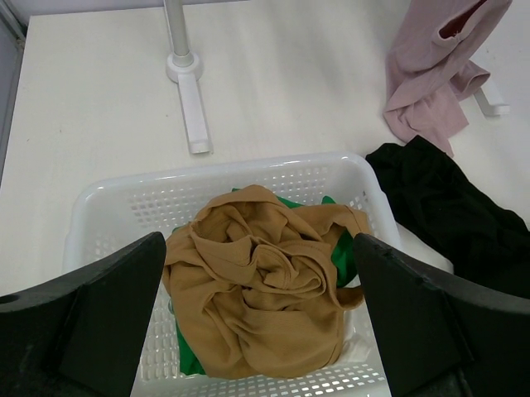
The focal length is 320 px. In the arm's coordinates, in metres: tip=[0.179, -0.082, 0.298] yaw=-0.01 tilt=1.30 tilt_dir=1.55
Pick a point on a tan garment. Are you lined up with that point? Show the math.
Tan garment: pixel (265, 281)
Going straight down, the gripper lands at: (255, 299)
Error right in the image ≈ 0.009 m
Error up in the image ≈ 0.016 m
Image right, in the arm's axes = (cos(yaw), sin(yaw)) = (cos(-0.01), sin(-0.01)) = (1.000, -0.010)
Image up, in the arm's axes = (-sin(yaw), cos(yaw)) = (0.010, 1.000)
Move = error right · image right + error up · image up = 0.009 · (1.000, -0.010) + 0.016 · (0.010, 1.000) = (0.009, 0.016) m
Goal = tip + move = (0.179, -0.082) + (0.009, 0.016) = (0.188, -0.066) m
Length of the move = √(0.009² + 0.016²) = 0.018 m
Lined up (within 0.02 m)? 0.018 < 0.02, so yes
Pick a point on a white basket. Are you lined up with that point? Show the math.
White basket: pixel (108, 198)
Going straight down, the gripper lands at: (255, 299)
Error right in the image ≈ -0.172 m
Error up in the image ≈ 0.111 m
Image right, in the arm's axes = (cos(yaw), sin(yaw)) = (cos(-0.01), sin(-0.01)) = (1.000, -0.010)
Image up, in the arm's axes = (-sin(yaw), cos(yaw)) = (0.010, 1.000)
Move = error right · image right + error up · image up = -0.172 · (1.000, -0.010) + 0.111 · (0.010, 1.000) = (-0.171, 0.113) m
Goal = tip + move = (0.179, -0.082) + (-0.171, 0.113) = (0.008, 0.031) m
Length of the move = √((-0.171)² + 0.113²) = 0.205 m
Lined up (within 0.02 m)? 0.205 ≥ 0.02, so no
